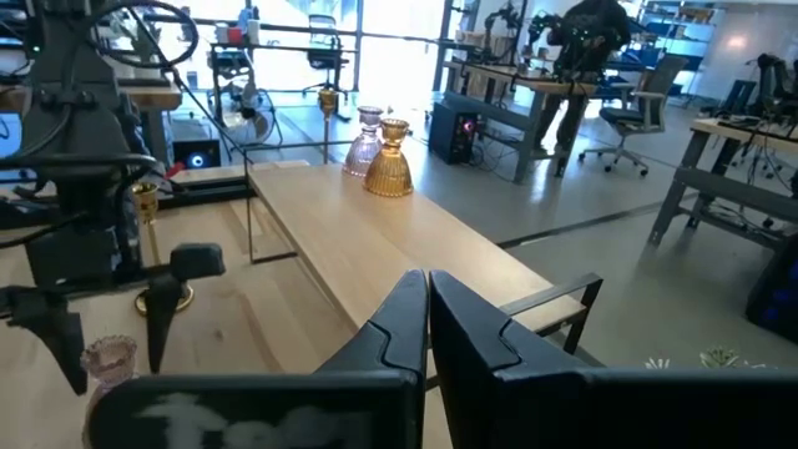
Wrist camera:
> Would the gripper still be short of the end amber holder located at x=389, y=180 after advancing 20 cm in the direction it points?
Yes.
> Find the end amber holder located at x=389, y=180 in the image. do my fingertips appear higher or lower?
Lower.
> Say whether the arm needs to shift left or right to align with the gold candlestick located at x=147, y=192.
Left.
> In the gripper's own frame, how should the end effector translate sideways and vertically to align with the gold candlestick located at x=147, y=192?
Left by 28.0 cm, then down by 6.8 cm.
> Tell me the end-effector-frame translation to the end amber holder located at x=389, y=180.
Left by 2.0 cm, then down by 8.0 cm, then forward by 41.9 cm.
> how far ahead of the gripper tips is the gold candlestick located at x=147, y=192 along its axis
Approx. 32.3 cm.
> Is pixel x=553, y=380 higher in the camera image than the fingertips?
No.
